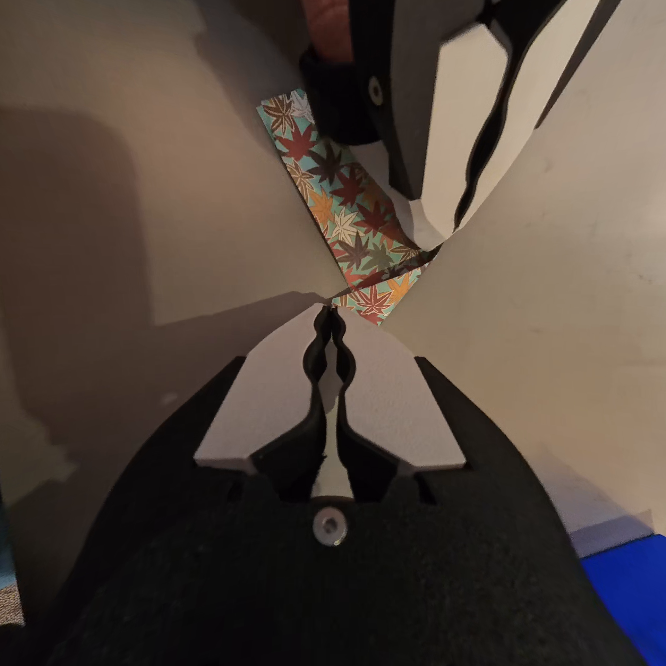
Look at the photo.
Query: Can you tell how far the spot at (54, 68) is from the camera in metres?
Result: ~0.102 meters
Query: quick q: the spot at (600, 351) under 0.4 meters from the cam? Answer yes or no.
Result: yes
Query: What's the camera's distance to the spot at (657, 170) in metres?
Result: ~0.192 meters
